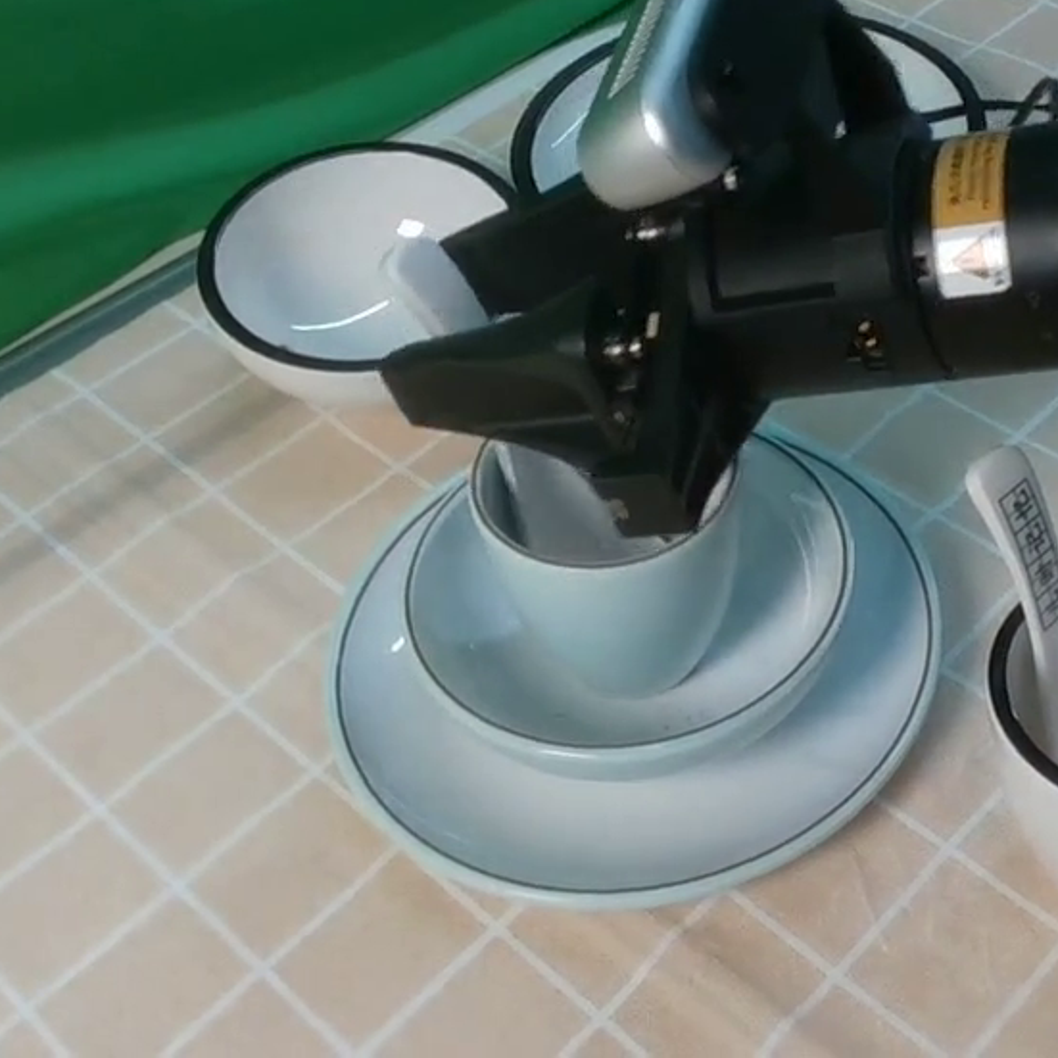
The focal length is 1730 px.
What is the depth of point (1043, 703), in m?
0.43
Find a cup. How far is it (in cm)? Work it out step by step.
Location: (623, 613)
Edges: (490, 564), (733, 586)
Size in pixels = sqrt((733 - 490)**2 + (586 - 564)**2) = 244 px
True size ~ 6.7 cm
Distance = focal length * true size / size in pixels = 1730 * 6.7 / 244 = 47.5 cm
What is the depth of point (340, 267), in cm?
62.2
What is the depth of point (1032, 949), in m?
0.45
